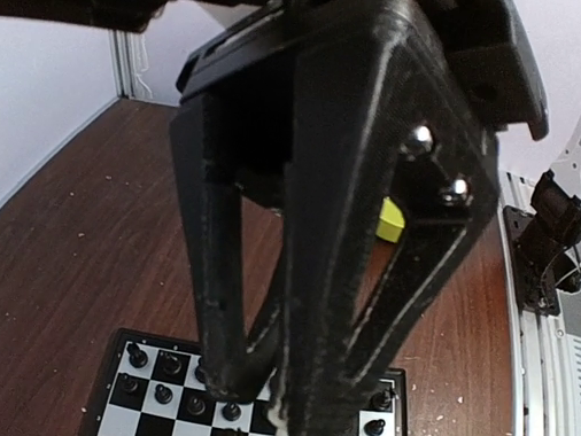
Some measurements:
How far is point (x=560, y=412) from where the picture was taken?
1. 33 centimeters
2. 19 centimeters
3. 10 centimeters
4. 58 centimeters
1

I'm trying to figure out if point (x=114, y=404) or point (x=59, y=170) is closer to the camera. Which?
1. point (x=114, y=404)
2. point (x=59, y=170)
1

Estimate how far from the lens point (x=222, y=271) is.
1. 19 centimeters
2. 9 centimeters
2

Which one is farther, camera-wise: point (x=503, y=327) or point (x=536, y=98)?
1. point (x=536, y=98)
2. point (x=503, y=327)
2

What is the direct line distance between point (x=503, y=327) and point (x=222, y=271)?
1. 358 centimeters
2. 43 centimeters
3. 88 centimeters
4. 177 centimeters
2

What distance separates point (x=296, y=285) from the camera?
1. 7 centimeters
2. 12 centimeters
1

